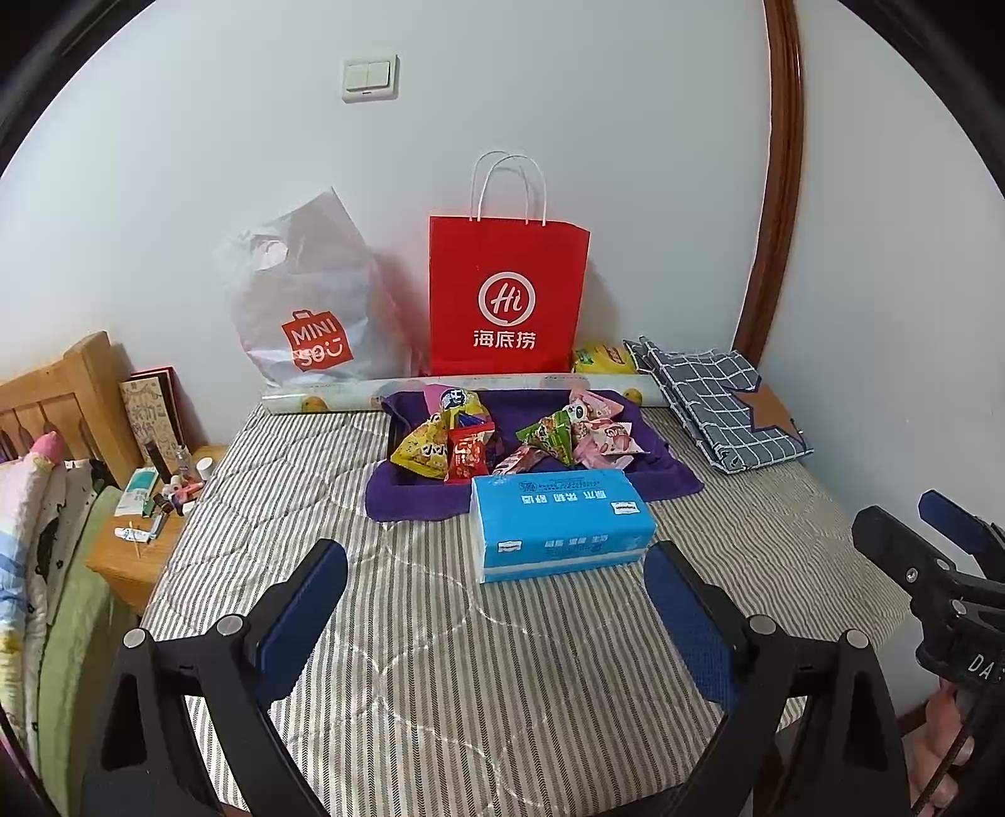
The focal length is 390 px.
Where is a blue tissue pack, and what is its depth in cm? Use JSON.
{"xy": [559, 520], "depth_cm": 31.2}
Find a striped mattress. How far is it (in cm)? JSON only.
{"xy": [445, 693], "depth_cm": 23.2}
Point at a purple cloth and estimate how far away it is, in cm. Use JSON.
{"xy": [399, 494], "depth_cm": 36.2}
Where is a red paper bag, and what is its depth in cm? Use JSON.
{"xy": [504, 279], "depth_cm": 52.8}
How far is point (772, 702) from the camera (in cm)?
4.3
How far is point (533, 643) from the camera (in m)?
0.273
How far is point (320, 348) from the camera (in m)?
0.508
